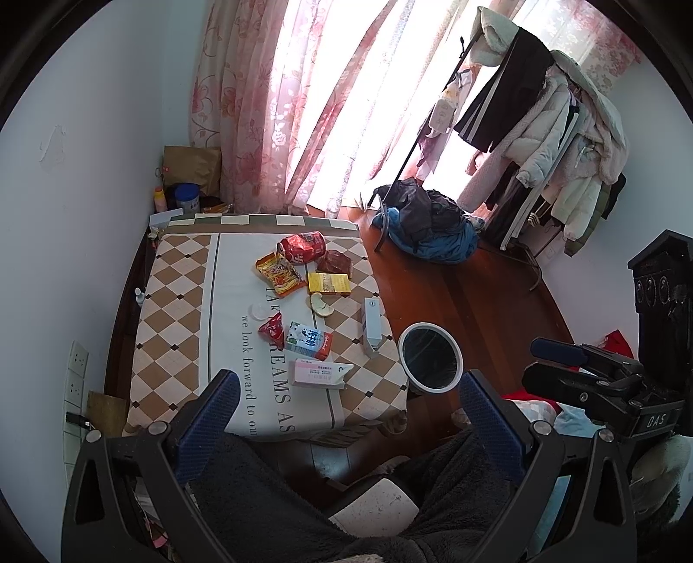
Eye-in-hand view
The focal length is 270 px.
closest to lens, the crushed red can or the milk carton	The milk carton.
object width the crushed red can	72mm.
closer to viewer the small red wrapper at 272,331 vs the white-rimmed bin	The small red wrapper.
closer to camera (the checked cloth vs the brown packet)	The checked cloth.
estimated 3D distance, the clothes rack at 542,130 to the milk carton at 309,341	1222mm.
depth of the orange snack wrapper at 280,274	570mm.
